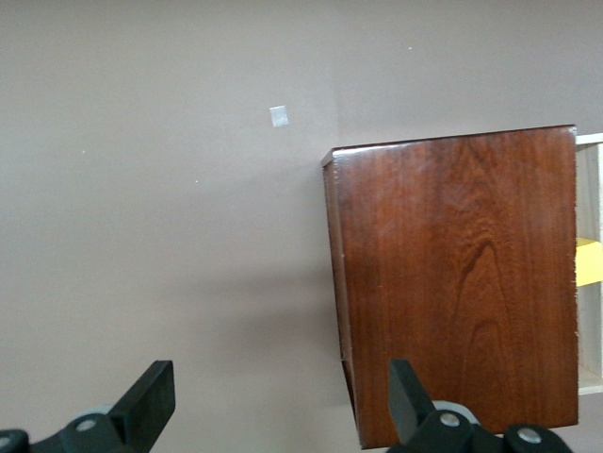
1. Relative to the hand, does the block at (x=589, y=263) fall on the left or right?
right
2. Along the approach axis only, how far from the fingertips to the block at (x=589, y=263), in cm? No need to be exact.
27
